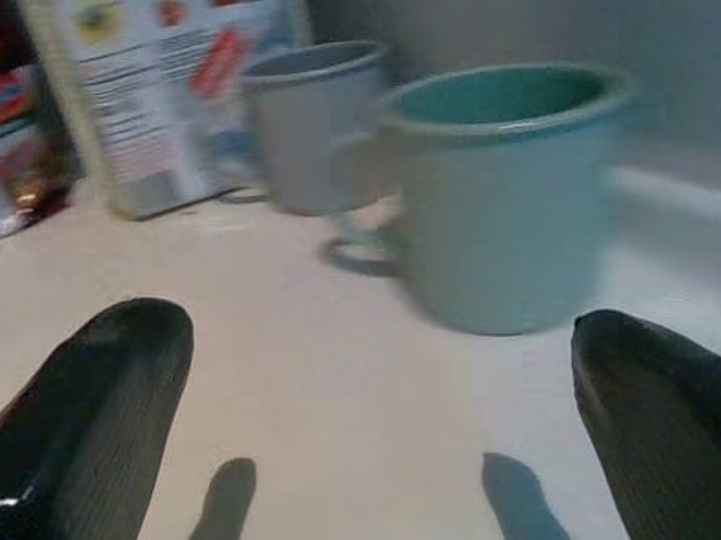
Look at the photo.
- lens-to-point at (398,115) distance: 23.2 centimeters
- the point at (541,512) distance from the point at (398,115): 14.5 centimeters
- the point at (429,500) camera distance: 17.3 centimeters
- the point at (158,239) vs the point at (500,455) farther: the point at (158,239)
- the point at (92,337) camera depth: 8.0 centimeters
